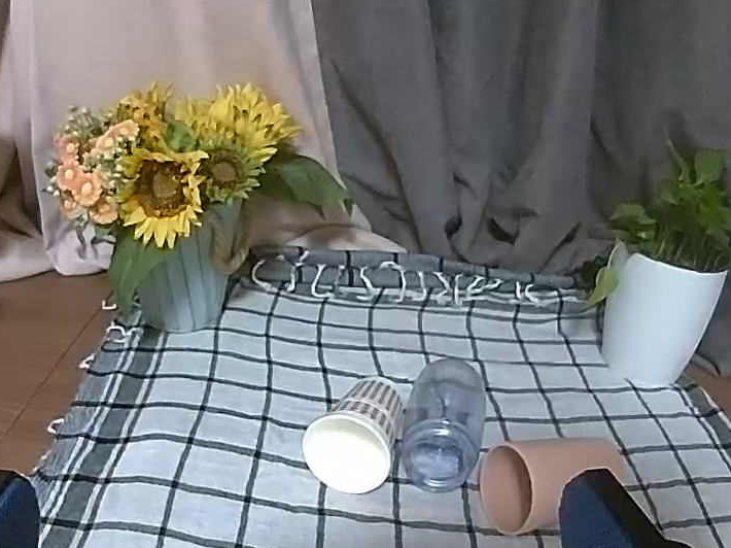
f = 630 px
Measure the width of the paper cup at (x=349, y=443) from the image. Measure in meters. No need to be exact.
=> 0.09
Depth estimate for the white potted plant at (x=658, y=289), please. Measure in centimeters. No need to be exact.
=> 59
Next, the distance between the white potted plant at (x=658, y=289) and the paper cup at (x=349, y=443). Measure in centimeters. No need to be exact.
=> 38
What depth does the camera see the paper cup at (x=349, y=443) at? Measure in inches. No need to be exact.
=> 19
